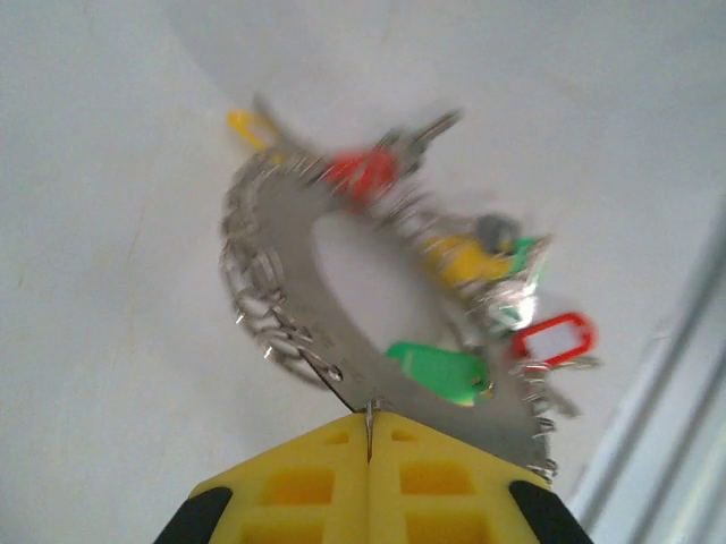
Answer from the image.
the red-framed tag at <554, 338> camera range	23.5 cm
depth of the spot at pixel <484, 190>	23.9 cm
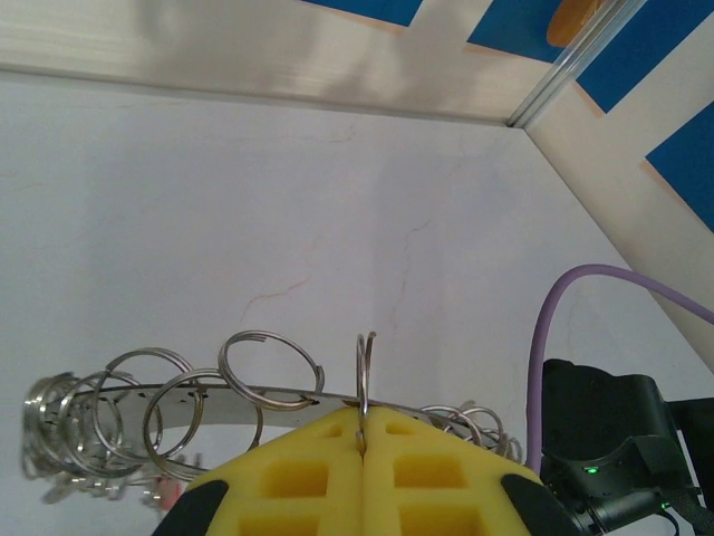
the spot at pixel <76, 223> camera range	38.9 cm
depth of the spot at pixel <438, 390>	45.6 cm
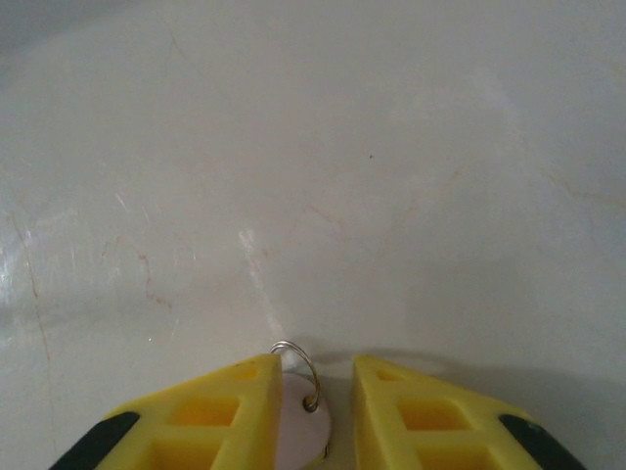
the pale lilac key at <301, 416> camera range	9.6 cm
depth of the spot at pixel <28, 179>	15.2 cm
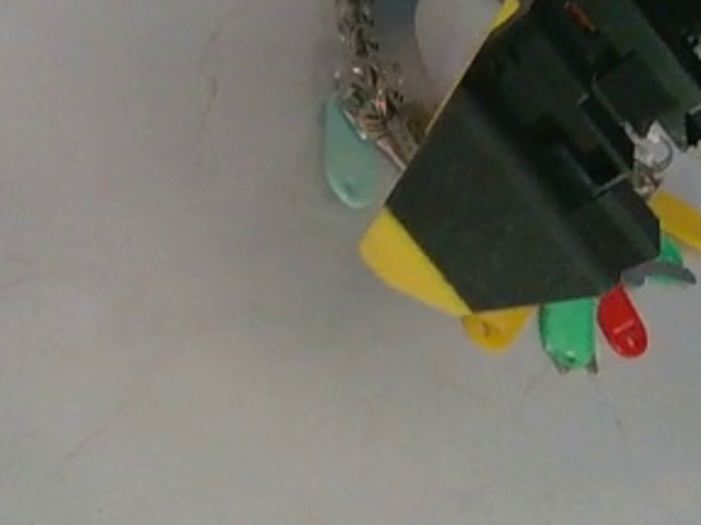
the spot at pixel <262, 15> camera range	34.1 cm
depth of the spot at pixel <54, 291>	25.4 cm
